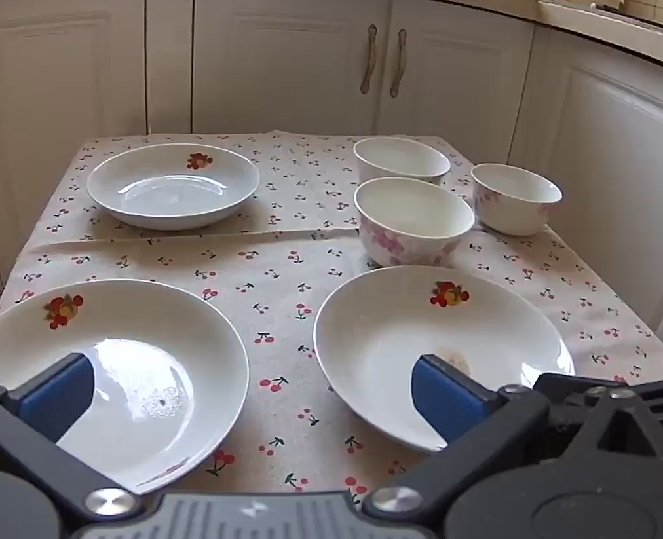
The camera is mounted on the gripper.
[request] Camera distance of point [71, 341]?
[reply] 29.7 cm from the camera.
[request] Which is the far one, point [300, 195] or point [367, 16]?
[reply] Point [367, 16].
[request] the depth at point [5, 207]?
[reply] 83.7 cm, roughly.
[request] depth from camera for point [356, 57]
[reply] It's roughly 89.4 cm from the lens.
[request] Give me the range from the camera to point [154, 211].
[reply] The camera is 46.6 cm from point [154, 211].
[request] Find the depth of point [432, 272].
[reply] 38.2 cm from the camera.
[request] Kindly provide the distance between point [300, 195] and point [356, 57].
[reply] 49.5 cm
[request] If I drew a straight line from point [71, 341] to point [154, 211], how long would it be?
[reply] My estimate is 20.1 cm.
